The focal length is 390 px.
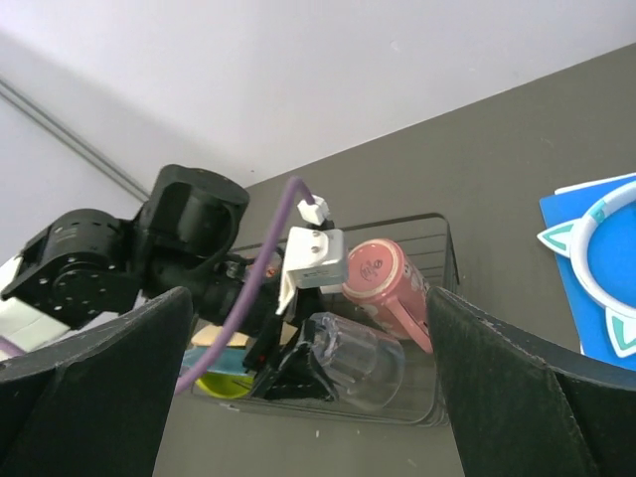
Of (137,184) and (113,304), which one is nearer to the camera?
(113,304)

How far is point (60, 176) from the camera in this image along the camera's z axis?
91.8 cm

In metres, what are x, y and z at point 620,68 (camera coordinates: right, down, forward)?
(0.467, -0.268, 0.594)

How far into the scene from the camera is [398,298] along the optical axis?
0.437 m

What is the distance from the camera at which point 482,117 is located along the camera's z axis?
69.4 centimetres

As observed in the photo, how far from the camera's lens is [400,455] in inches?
17.85

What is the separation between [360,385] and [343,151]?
599 mm

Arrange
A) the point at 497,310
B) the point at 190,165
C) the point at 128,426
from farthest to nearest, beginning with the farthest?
the point at 190,165 → the point at 497,310 → the point at 128,426

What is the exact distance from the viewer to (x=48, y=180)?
893 mm

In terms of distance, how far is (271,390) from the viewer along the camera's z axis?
0.345 metres

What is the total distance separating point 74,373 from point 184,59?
795 mm

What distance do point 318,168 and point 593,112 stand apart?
515 mm

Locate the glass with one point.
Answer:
(358, 363)

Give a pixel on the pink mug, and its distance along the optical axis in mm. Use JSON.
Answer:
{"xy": [388, 283], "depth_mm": 428}

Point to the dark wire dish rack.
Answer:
[442, 248]

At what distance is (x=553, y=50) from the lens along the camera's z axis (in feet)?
2.094

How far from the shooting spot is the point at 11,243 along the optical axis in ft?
2.653

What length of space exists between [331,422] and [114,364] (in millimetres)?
486

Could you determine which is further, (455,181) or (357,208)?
(357,208)

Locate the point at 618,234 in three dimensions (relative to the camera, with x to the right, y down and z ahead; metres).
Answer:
(0.354, -0.009, 0.453)
